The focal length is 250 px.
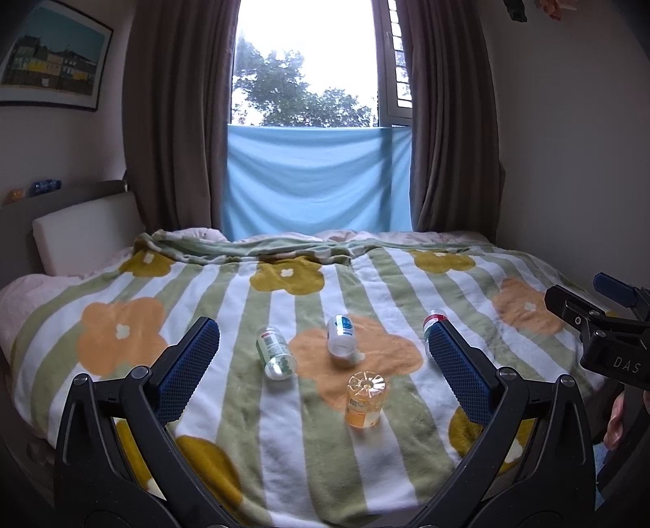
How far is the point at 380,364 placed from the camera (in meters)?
0.448

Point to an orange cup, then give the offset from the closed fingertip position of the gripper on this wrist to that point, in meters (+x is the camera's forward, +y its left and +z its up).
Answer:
(364, 400), offset (0.171, -0.054, -0.179)

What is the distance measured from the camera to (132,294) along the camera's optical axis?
0.548m

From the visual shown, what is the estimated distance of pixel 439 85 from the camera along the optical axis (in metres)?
1.007

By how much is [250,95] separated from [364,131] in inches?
26.41

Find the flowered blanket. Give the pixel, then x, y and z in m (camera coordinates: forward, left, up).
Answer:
(284, 458), at (0.258, 0.058, -0.298)

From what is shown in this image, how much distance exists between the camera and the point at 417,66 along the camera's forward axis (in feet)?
3.302

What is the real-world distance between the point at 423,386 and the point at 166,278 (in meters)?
0.771

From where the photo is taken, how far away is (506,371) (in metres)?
0.063

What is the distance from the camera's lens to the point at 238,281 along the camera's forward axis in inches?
29.58

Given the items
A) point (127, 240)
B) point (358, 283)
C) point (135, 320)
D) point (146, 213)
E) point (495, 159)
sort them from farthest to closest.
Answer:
point (495, 159) → point (146, 213) → point (127, 240) → point (358, 283) → point (135, 320)

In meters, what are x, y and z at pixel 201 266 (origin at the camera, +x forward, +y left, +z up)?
(0.824, 0.447, -0.066)

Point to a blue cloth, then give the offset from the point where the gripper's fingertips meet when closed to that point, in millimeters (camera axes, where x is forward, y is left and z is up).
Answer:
(316,179), offset (1185, 48, 406)

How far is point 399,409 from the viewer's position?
0.337m

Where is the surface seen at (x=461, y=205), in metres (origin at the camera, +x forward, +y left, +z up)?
(1.273, -0.776, 0.244)

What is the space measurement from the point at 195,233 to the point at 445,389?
3.290ft

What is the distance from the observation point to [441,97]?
1031 millimetres

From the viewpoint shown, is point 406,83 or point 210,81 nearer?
point 210,81

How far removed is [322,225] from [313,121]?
587 mm

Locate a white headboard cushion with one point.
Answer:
[85, 231]

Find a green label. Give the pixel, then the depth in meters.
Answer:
[275, 352], 0.409 meters

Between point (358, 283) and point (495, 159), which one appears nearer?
point (358, 283)

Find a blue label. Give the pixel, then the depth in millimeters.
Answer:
(342,335), 471 millimeters
